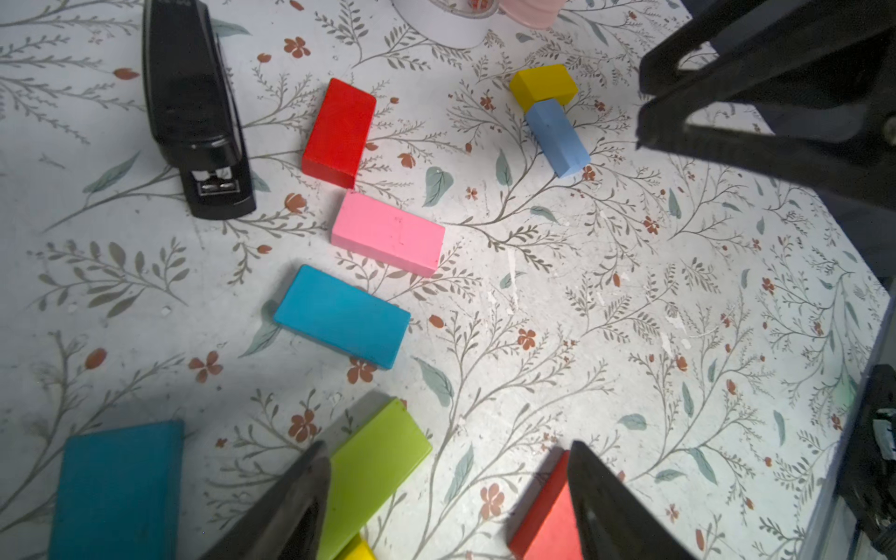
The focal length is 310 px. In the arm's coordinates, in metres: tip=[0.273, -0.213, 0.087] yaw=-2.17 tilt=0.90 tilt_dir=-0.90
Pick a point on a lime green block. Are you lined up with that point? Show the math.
Lime green block: pixel (384, 451)
Spot straight below the gripper: (403, 442)
Error right in the image ≈ -0.009 m
Error up in the image ≈ -0.003 m
Image right, in the arm's axes = (cos(yaw), sin(yaw)) = (cos(-2.17), sin(-2.17)) = (-0.564, -0.826)
Image up, in the arm's axes = (-sin(yaw), cos(yaw)) = (0.826, -0.564)
Move = error right · image right + error up · image up = -0.009 · (-0.564, -0.826) + (-0.003) · (0.826, -0.564) = (0.003, 0.009) m
Goal = tip + move = (0.273, -0.213) + (0.003, 0.009) = (0.276, -0.204) m
Length of the move = √(0.003² + 0.009²) = 0.009 m
Lined up (within 0.02 m)? 0.009 < 0.02, so yes
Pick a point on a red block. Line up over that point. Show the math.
Red block: pixel (331, 160)
Spot straight below the gripper: (403, 442)
Error right in the image ≈ -0.050 m
Error up in the image ≈ 0.137 m
Image right, in the arm's axes = (cos(yaw), sin(yaw)) = (cos(-2.17), sin(-2.17)) = (-0.564, -0.826)
Image up, in the arm's axes = (-sin(yaw), cos(yaw)) = (0.826, -0.564)
Move = error right · image right + error up · image up = -0.050 · (-0.564, -0.826) + 0.137 · (0.826, -0.564) = (0.141, -0.036) m
Goal = tip + move = (0.273, -0.213) + (0.141, -0.036) = (0.414, -0.249) m
Length of the move = √(0.141² + (-0.036)²) = 0.146 m
Lined up to begin with (within 0.02 m)? 0.146 ≥ 0.02, so no
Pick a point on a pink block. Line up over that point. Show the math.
Pink block: pixel (374, 230)
Spot straight below the gripper: (403, 442)
Error right in the image ≈ -0.022 m
Error up in the image ≈ 0.100 m
Image right, in the arm's axes = (cos(yaw), sin(yaw)) = (cos(-2.17), sin(-2.17)) = (-0.564, -0.826)
Image up, in the arm's axes = (-sin(yaw), cos(yaw)) = (0.826, -0.564)
Move = error right · image right + error up · image up = -0.022 · (-0.564, -0.826) + 0.100 · (0.826, -0.564) = (0.095, -0.038) m
Goal = tip + move = (0.273, -0.213) + (0.095, -0.038) = (0.368, -0.251) m
Length of the move = √(0.095² + (-0.038)²) = 0.102 m
Lined up to begin with (within 0.02 m)? 0.102 ≥ 0.02, so no
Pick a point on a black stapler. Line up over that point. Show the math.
Black stapler: pixel (194, 119)
Spot straight below the gripper: (403, 442)
Error right in the image ≈ -0.100 m
Error up in the image ≈ 0.115 m
Image right, in the arm's axes = (cos(yaw), sin(yaw)) = (cos(-2.17), sin(-2.17)) = (-0.564, -0.826)
Image up, in the arm's axes = (-sin(yaw), cos(yaw)) = (0.826, -0.564)
Move = error right · image right + error up · image up = -0.100 · (-0.564, -0.826) + 0.115 · (0.826, -0.564) = (0.151, 0.018) m
Goal = tip + move = (0.273, -0.213) + (0.151, 0.018) = (0.424, -0.195) m
Length of the move = √(0.151² + 0.018²) = 0.152 m
Lined up to begin with (within 0.02 m)? 0.152 ≥ 0.02, so no
